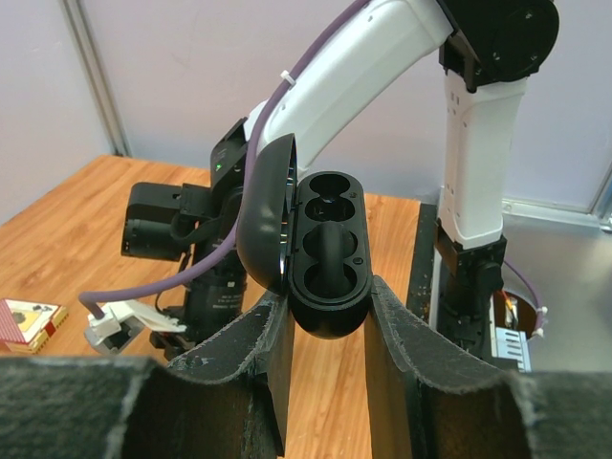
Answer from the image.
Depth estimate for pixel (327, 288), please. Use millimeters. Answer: 114 mm
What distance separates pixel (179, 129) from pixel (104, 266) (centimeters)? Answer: 38 cm
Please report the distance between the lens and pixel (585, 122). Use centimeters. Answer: 66 cm
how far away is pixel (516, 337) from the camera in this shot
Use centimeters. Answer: 53 cm
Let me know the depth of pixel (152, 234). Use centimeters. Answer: 37 cm
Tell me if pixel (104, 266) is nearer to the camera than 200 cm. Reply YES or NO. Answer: YES
